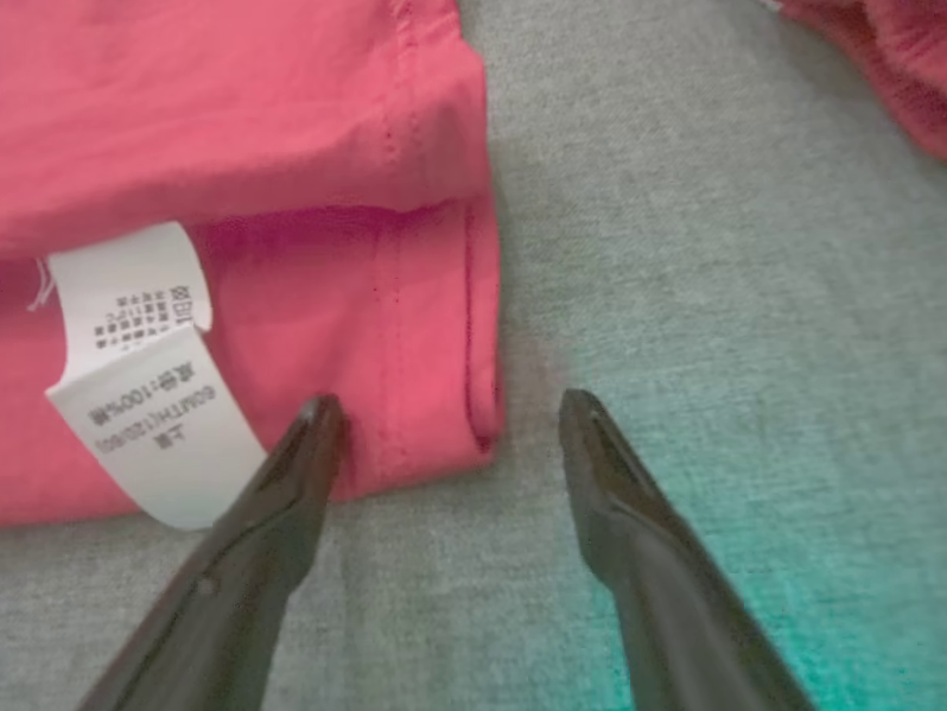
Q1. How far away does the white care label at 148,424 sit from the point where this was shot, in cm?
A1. 9 cm

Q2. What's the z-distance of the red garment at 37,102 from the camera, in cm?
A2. 17 cm

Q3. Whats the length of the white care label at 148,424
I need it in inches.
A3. 2 in

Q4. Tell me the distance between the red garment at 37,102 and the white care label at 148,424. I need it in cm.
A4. 14 cm

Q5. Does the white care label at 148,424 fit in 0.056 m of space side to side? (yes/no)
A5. yes

